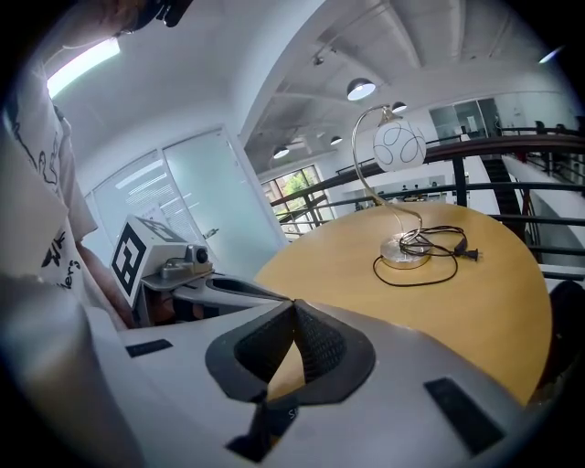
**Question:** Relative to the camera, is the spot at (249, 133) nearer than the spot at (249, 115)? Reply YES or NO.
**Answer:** NO

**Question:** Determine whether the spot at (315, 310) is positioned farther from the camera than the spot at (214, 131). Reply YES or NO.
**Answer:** NO

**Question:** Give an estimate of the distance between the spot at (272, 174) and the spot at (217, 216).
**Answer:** approx. 3.54 m

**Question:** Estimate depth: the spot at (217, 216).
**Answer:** approx. 1.67 m

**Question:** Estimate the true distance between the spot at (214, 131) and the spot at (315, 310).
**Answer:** approx. 2.43 m

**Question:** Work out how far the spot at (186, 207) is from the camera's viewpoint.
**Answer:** approx. 1.46 m

